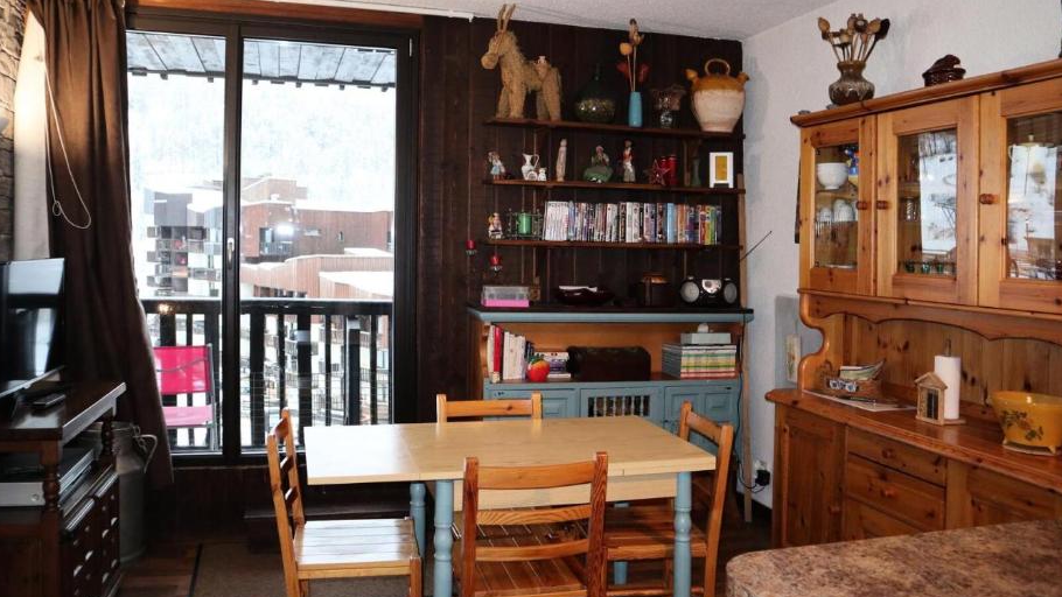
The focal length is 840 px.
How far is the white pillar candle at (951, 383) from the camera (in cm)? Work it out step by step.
Edge pixels: (947, 355), (947, 421)
Actual span ≈ 23.7 cm
Apparent span = 421 - 355 = 66 px
Depth = focal length × actual span / apparent span = 840 × 23.7 / 66 = 301.6 cm
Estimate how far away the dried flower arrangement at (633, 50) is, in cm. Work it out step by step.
Edge pixels: (629, 20), (639, 91)
Actual span ≈ 38.8 cm
Apparent span = √((639 - 629)² + (91 - 20)²) = 72 px
Depth = focal length × actual span / apparent span = 840 × 38.8 / 72 = 452.7 cm
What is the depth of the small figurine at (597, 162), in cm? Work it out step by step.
Edge pixels: (598, 144), (598, 183)
Actual span ≈ 20.5 cm
Apparent span = 183 - 144 = 39 px
Depth = focal length × actual span / apparent span = 840 × 20.5 / 39 = 441.5 cm
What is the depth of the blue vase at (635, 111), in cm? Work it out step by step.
Edge pixels: (635, 90), (635, 127)
Actual span ≈ 19.8 cm
Apparent span = 127 - 90 = 37 px
Depth = focal length × actual span / apparent span = 840 × 19.8 / 37 = 449.5 cm
